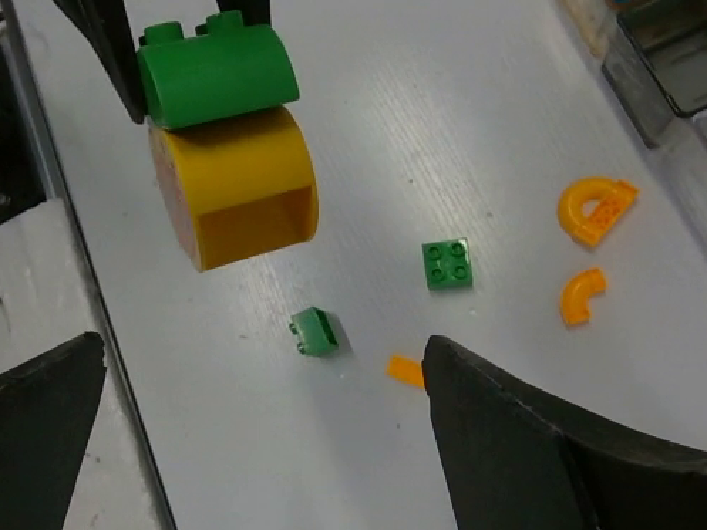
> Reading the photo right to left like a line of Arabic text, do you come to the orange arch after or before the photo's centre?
before
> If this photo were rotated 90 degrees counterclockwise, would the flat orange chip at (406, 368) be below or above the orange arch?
below
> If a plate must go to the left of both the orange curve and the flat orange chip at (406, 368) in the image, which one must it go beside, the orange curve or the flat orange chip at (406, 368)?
the flat orange chip
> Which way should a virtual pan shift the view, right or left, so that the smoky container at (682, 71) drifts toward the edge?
left
